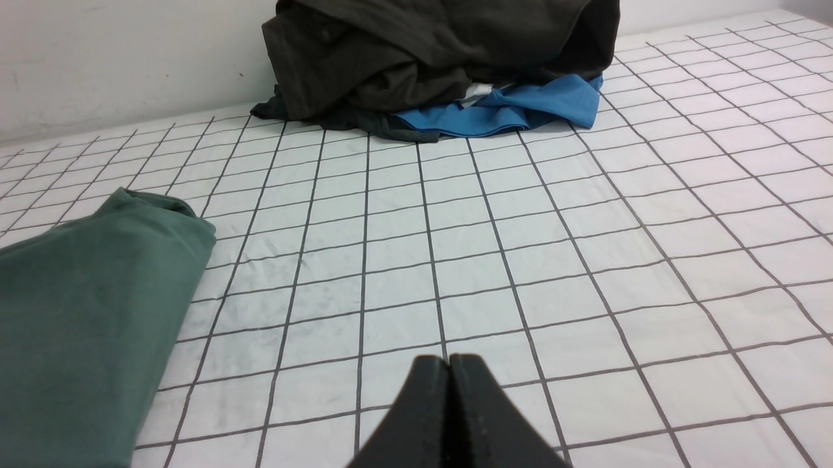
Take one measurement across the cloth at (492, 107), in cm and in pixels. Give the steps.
True size ~ 19.4 cm
Endpoints: (398, 116), (599, 99)
Size in pixels = sqrt((599 - 398)**2 + (116 - 99)**2) = 202 px
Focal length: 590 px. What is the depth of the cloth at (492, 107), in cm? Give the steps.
Depth = focal length * true size / size in pixels = 590 * 19.4 / 202 = 56.7 cm
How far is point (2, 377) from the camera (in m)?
0.315
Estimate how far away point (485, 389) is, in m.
0.098
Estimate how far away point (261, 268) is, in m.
0.433
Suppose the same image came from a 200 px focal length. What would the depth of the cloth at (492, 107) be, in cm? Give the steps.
Depth = focal length * true size / size in pixels = 200 * 19.4 / 202 = 19.2 cm
